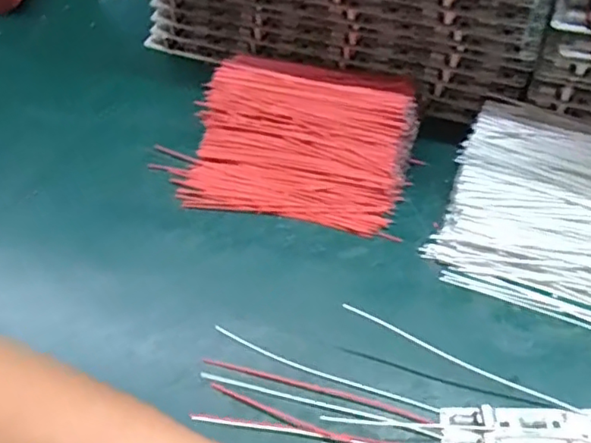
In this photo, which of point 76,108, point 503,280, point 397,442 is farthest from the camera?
point 76,108

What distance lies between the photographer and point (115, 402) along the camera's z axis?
30.2 cm

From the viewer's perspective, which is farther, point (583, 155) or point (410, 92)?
point (410, 92)

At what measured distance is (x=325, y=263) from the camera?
0.40 m

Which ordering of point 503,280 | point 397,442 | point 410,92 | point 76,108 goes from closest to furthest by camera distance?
1. point 397,442
2. point 503,280
3. point 410,92
4. point 76,108

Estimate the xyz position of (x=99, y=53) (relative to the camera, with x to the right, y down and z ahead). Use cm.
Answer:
(-17.3, -14.8, 53.3)

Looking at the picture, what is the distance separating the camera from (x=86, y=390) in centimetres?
30.2

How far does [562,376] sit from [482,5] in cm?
22.8

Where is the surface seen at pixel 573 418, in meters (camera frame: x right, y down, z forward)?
(0.152, 0.108, 0.328)

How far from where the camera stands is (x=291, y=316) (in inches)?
14.98

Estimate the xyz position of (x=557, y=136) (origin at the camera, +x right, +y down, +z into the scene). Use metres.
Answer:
(0.172, -0.056, 0.394)

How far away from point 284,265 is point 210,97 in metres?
0.14

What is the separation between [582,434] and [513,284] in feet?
0.31

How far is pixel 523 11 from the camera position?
14.72 inches

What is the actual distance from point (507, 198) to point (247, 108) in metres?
0.19

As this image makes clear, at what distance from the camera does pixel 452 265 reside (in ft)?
1.26

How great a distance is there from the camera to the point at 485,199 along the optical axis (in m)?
0.39

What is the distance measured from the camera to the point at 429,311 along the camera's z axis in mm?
370

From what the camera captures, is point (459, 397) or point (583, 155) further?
point (583, 155)

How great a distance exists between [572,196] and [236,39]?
0.28m

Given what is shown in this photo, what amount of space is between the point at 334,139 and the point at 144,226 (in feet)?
0.49

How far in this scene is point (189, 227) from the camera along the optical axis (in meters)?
0.42

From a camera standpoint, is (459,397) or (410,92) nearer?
(459,397)
